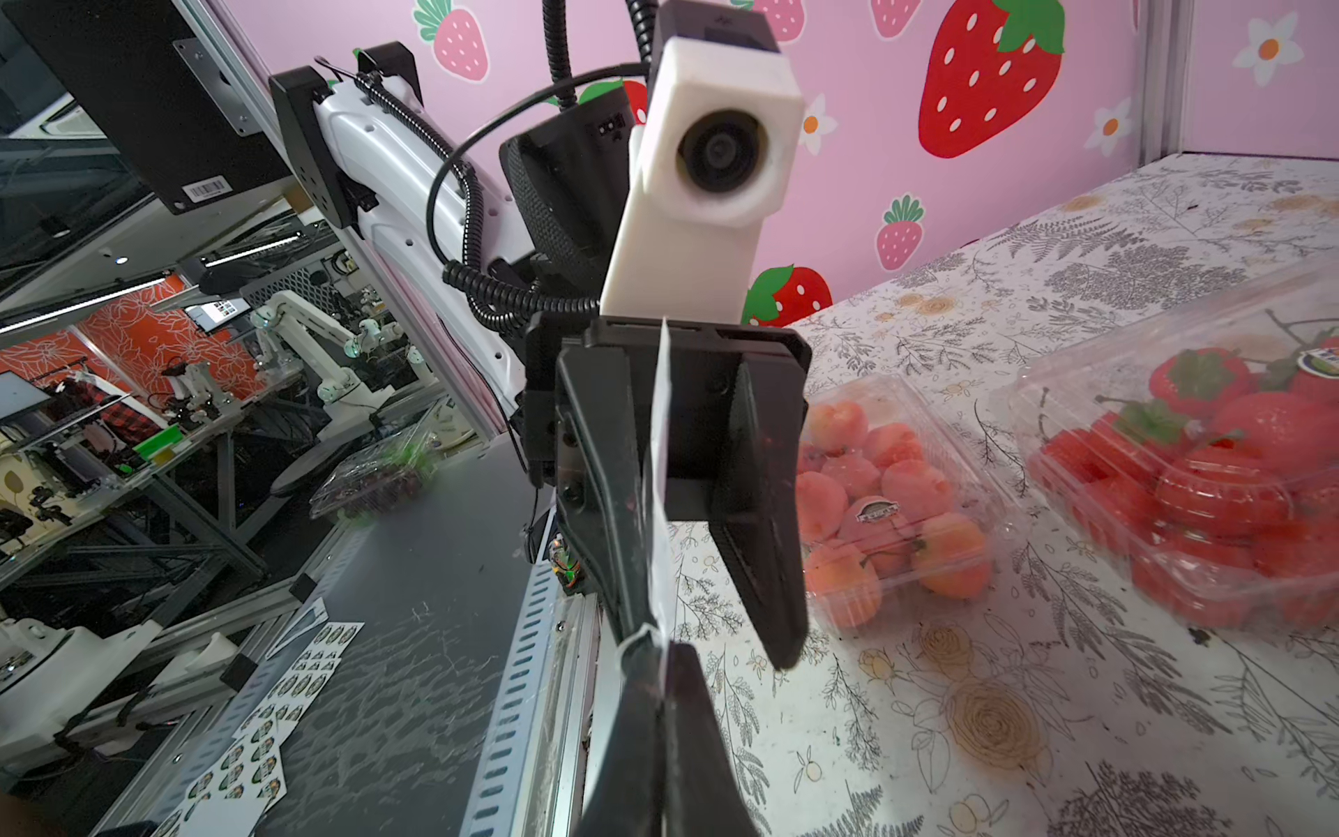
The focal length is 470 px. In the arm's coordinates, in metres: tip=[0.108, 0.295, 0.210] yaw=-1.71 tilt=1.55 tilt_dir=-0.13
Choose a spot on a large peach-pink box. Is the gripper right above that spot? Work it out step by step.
Large peach-pink box: pixel (890, 508)
Spot straight below the gripper: below the image
Error right in the image ≈ 0.093 m
Error up in the image ≈ 0.168 m
Image right, in the arm's axes = (cos(yaw), sin(yaw)) = (cos(-1.71), sin(-1.71)) = (-0.139, -0.990)
Image up, in the arm's axes = (-sin(yaw), cos(yaw)) = (0.990, -0.139)
Move = error right × image right + error up × image up = 0.093 × (-0.139, -0.990) + 0.168 × (0.990, -0.139) = (0.153, -0.115) m
Target = tip + move = (0.108, 0.295) + (0.153, -0.115) = (0.261, 0.180) m
Distance to move = √(0.153² + (-0.115)²) = 0.191 m
Lined up (within 0.02 m)? 0.191 ≥ 0.02, so no
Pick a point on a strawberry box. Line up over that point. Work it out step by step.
Strawberry box: pixel (1216, 464)
Spot straight below the gripper: below the image
Error right in the image ≈ 0.226 m
Error up in the image ≈ 0.125 m
Image right, in the arm's axes = (cos(yaw), sin(yaw)) = (cos(-1.71), sin(-1.71)) = (-0.139, -0.990)
Image up, in the arm's axes = (-sin(yaw), cos(yaw)) = (0.990, -0.139)
Move = error right × image right + error up × image up = 0.226 × (-0.139, -0.990) + 0.125 × (0.990, -0.139) = (0.092, -0.241) m
Target = tip + move = (0.108, 0.295) + (0.092, -0.241) = (0.200, 0.054) m
Distance to move = √(0.092² + (-0.241)²) = 0.258 m
Lined up before the move (within 0.02 m)? 0.258 ≥ 0.02, so no
